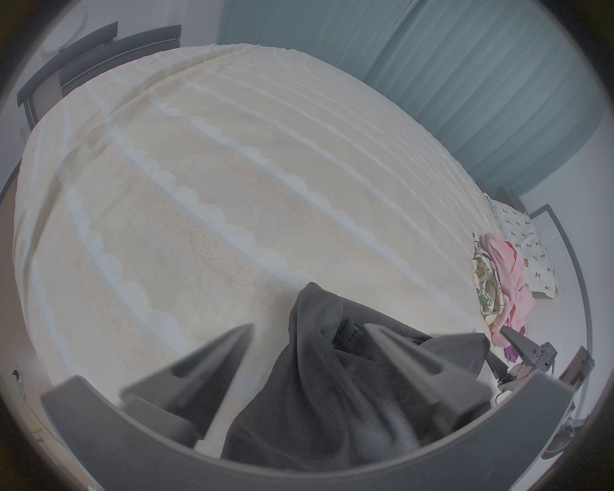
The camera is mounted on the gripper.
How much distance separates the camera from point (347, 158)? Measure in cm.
20.7 cm

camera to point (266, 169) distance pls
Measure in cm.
14.9 cm

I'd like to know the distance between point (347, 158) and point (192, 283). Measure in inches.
8.8 in

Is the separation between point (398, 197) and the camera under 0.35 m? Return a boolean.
true

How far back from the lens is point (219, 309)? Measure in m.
0.092 m

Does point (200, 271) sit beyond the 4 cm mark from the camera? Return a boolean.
true

